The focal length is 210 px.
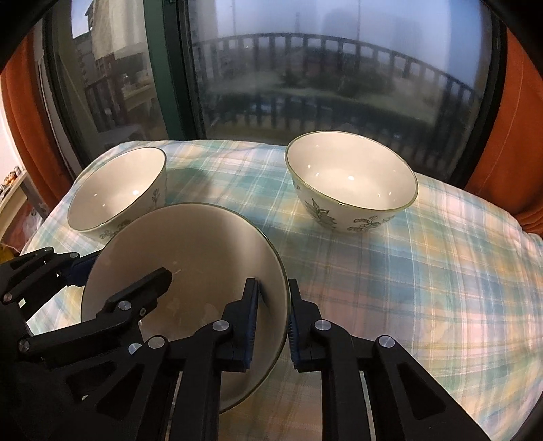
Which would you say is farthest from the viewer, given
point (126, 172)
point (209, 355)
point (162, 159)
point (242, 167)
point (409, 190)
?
point (242, 167)

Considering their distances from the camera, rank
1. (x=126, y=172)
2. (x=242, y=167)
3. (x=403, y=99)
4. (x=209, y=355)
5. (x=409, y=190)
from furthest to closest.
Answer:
(x=403, y=99) > (x=242, y=167) > (x=126, y=172) > (x=409, y=190) > (x=209, y=355)

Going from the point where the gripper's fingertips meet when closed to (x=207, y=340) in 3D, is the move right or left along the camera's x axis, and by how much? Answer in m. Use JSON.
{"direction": "left", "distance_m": 0.024}

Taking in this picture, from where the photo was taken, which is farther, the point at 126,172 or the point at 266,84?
the point at 266,84

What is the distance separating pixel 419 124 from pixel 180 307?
54.1 centimetres

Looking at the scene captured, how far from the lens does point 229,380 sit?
9.1cm

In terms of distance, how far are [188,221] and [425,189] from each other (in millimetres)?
303

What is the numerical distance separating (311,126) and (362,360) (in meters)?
0.491

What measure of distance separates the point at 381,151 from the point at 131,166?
0.282m

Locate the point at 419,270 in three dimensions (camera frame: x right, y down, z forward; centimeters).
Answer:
(15.3, 3.9, 17.2)

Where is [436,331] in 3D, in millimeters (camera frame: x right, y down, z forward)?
(155, 92, 132)

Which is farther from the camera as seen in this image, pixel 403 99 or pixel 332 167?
pixel 403 99

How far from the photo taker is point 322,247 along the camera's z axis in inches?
7.64

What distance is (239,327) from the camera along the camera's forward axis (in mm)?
78

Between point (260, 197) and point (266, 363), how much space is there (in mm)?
188

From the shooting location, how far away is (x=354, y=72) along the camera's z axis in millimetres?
310

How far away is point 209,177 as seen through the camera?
0.262 meters

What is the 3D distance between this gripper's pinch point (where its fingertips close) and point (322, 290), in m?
0.059

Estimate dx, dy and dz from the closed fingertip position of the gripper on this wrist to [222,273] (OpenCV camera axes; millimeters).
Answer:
(-33, -9, 6)

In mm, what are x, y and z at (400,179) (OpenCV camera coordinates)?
(124, -50, 167)

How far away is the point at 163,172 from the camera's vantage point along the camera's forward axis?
168mm

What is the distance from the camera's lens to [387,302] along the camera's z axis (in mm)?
156

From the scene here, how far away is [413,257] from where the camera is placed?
18.2cm

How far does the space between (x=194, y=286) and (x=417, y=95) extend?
20.33 inches

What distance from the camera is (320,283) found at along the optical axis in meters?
0.172

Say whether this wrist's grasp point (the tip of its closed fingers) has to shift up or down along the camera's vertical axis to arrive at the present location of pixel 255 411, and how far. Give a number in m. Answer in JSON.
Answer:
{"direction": "down", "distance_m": 0.090}

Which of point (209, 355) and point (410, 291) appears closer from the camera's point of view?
point (209, 355)
